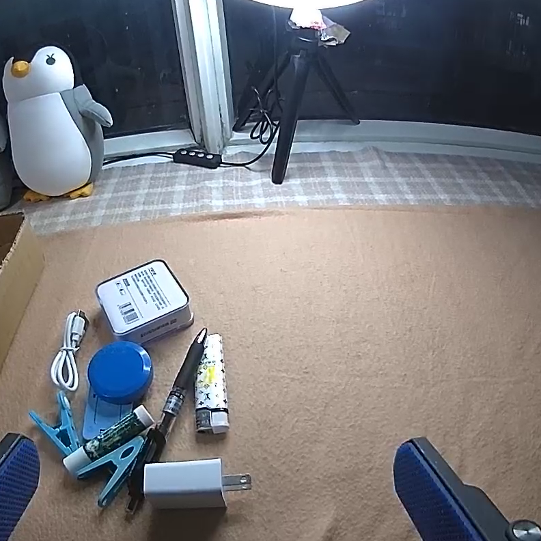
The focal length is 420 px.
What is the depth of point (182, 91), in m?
0.551
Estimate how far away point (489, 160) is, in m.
0.522
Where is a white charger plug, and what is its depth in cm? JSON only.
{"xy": [190, 482], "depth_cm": 23.5}
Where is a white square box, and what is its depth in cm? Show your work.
Location: (145, 296)
Opposite edges: (105, 319), (184, 288)
Span in pixels = √((184 − 105)² + (319 − 288)²) = 85 px
True span ≈ 7.2 cm
Depth = focal length × true span / span in pixels = 420 × 7.2 / 85 = 35.6 cm
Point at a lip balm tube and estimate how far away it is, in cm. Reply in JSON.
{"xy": [110, 441], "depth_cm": 27.7}
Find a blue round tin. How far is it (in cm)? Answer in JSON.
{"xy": [117, 371], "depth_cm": 31.1}
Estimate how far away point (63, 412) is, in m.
0.298
